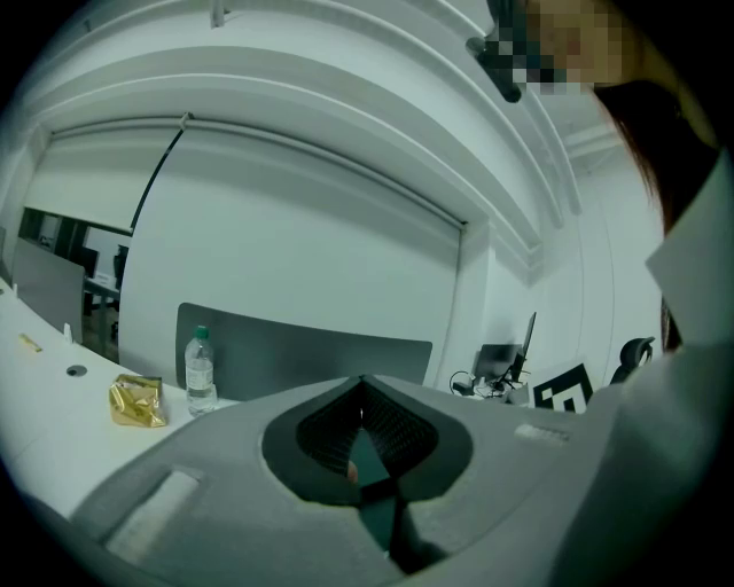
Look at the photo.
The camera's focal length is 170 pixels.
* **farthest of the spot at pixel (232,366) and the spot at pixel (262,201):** the spot at pixel (262,201)
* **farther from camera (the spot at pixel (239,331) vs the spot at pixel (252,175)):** the spot at pixel (252,175)
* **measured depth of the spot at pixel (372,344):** 52.8cm
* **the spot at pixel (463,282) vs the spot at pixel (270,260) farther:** the spot at pixel (463,282)
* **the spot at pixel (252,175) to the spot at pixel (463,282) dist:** 131.2cm
